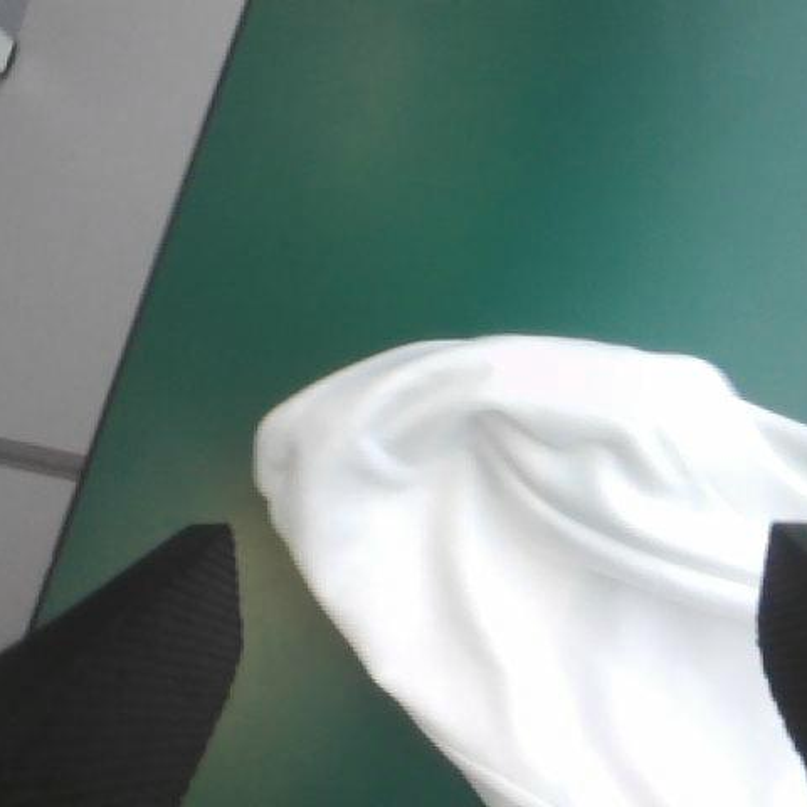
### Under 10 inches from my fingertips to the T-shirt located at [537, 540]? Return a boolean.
true

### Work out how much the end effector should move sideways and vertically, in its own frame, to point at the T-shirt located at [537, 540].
right 0.5 inches, then down 3.2 inches

